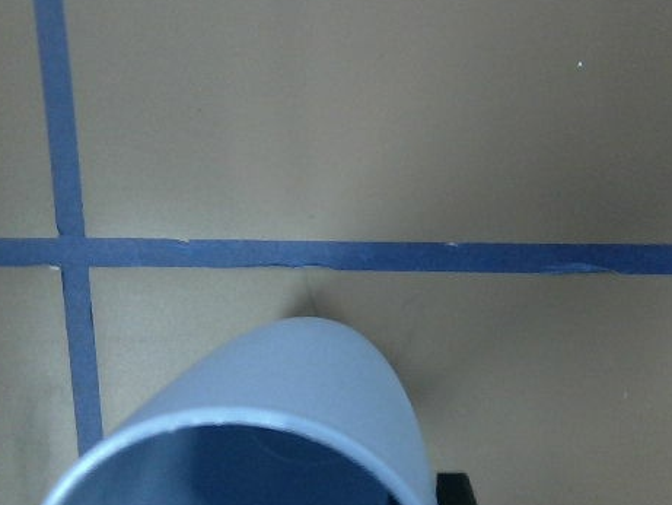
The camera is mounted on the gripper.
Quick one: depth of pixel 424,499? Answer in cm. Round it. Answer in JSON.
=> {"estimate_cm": 13}
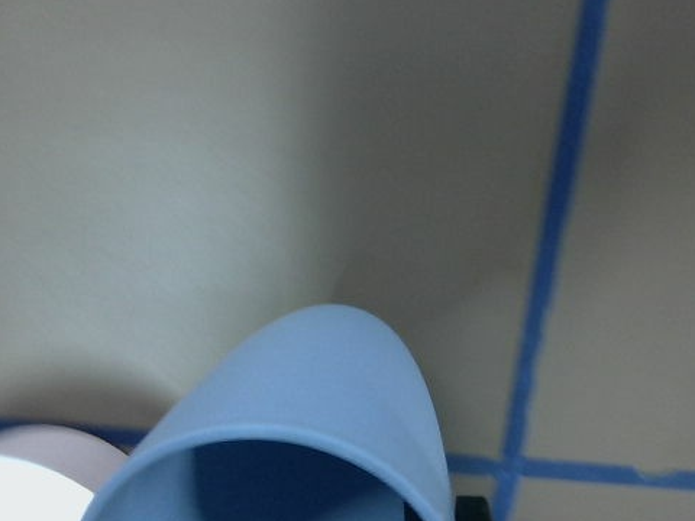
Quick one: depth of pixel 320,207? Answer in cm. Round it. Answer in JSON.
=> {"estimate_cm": 26}
